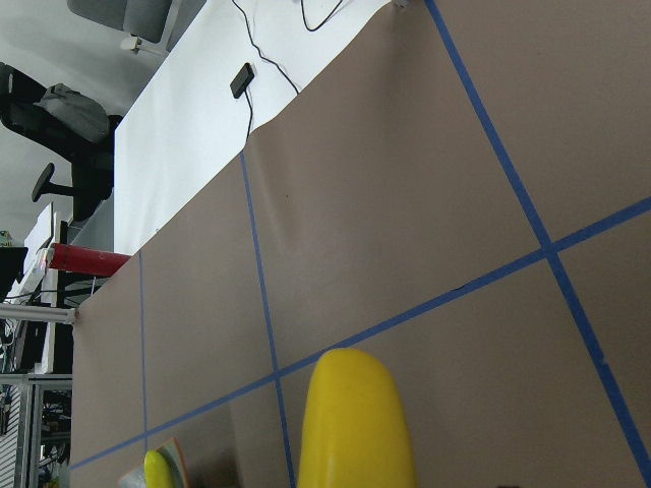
I want the one farther from the camera, the spot at (x=547, y=409) or the spot at (x=247, y=233). spot at (x=247, y=233)
I want the one farther from the camera, the spot at (x=214, y=329) or the spot at (x=373, y=389). spot at (x=214, y=329)
I want the one farther from the camera, the spot at (x=565, y=220) or the spot at (x=437, y=309). spot at (x=437, y=309)
